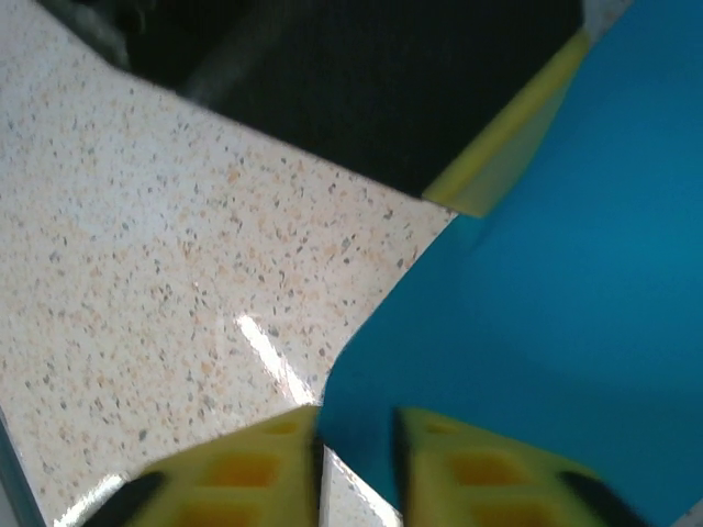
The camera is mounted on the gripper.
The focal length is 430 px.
Camera-to-point at 488,403 range? Answer: 12.2 cm.
Give me the depth of the point at 578,379. Answer: 11.5 cm.
Which is at a greater distance from the camera, the point at 448,126 or the point at 115,306? Answer: The point at 115,306.
Find the real distance, not the image one, between the point at 448,126 and the point at 578,379. Answer: 8.6 cm.
Under 10 cm from the camera, the point at 180,357? (yes/no) Answer: No.
distance camera the point at 540,435 Answer: 11.6 cm.
What is the distance between the camera and the point at 291,295? Answer: 15.6 cm.
